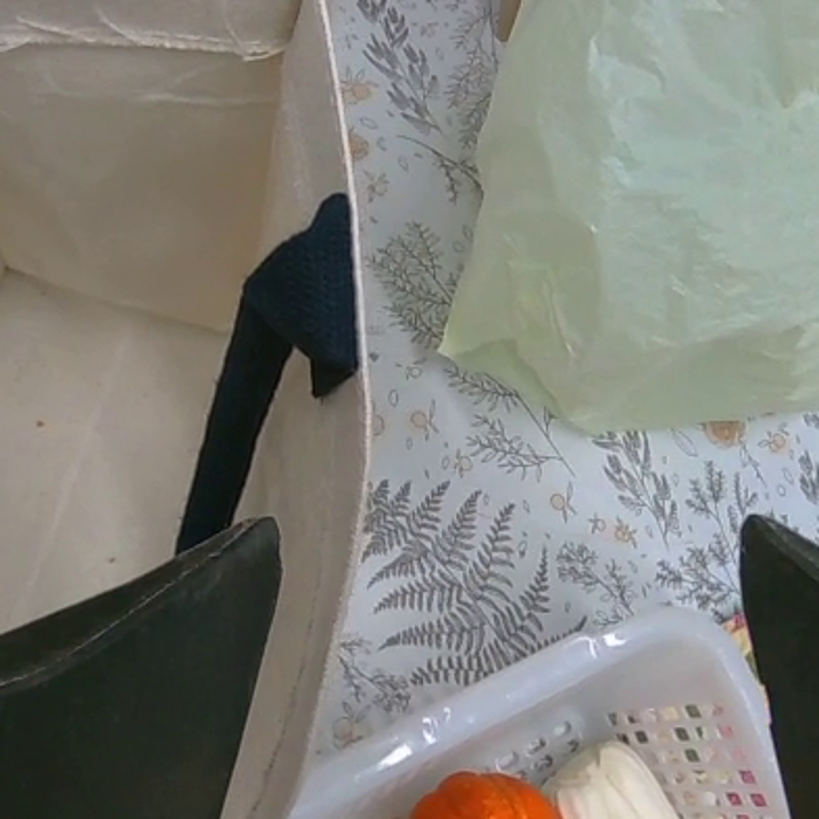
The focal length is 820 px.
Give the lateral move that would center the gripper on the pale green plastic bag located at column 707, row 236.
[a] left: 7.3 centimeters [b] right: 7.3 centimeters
b
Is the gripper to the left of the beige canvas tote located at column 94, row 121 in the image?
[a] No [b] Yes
a
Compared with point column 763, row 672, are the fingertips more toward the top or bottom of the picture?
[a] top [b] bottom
a
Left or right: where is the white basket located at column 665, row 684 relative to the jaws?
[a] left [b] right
b
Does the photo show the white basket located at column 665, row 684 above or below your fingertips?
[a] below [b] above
a
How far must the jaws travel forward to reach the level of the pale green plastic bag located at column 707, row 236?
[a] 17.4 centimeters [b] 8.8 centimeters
a
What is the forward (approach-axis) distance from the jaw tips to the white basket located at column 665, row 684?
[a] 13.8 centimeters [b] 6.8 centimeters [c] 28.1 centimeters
b
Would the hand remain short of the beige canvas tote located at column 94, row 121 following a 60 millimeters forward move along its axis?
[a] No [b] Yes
b
